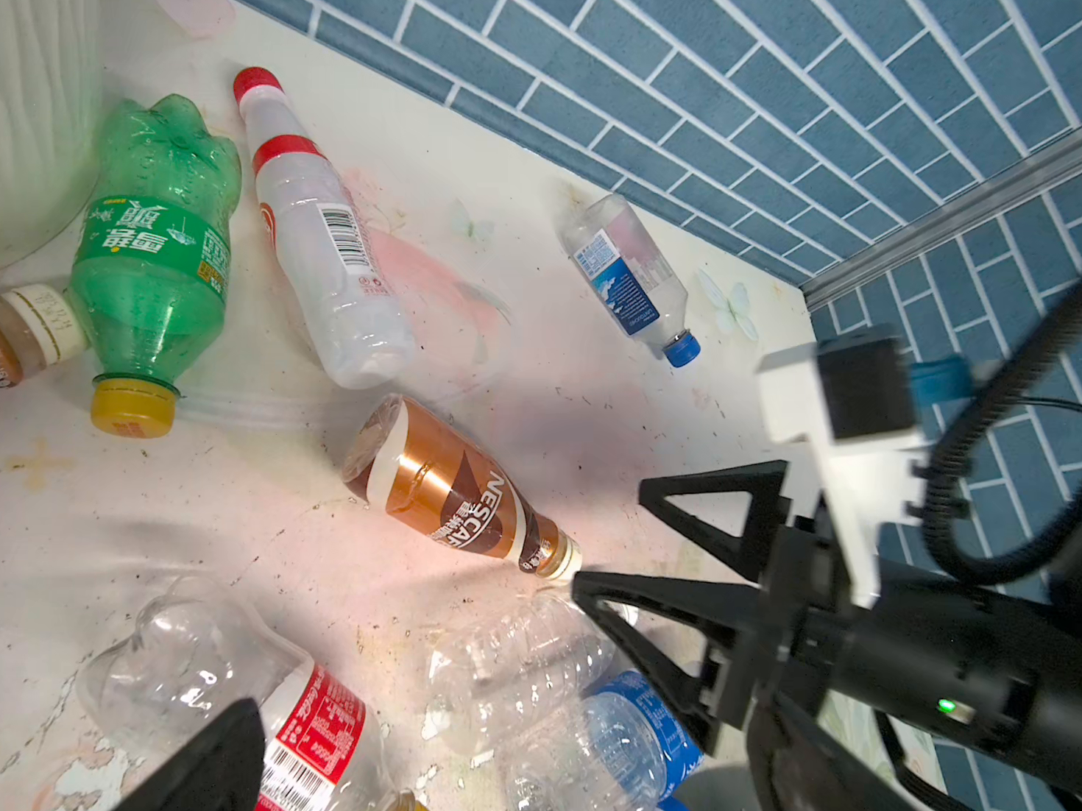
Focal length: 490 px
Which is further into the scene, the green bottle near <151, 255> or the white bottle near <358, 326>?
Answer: The white bottle.
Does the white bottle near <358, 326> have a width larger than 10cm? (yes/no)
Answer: No.
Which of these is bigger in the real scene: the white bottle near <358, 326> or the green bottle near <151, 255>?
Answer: The white bottle.
